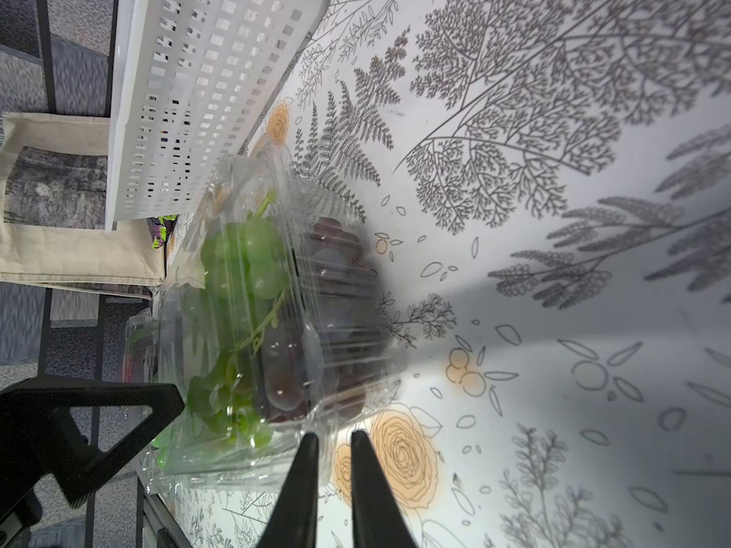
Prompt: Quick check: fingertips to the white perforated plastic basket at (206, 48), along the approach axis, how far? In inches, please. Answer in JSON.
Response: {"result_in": 6.8}

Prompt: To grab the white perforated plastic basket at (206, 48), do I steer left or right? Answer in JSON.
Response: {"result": "left"}

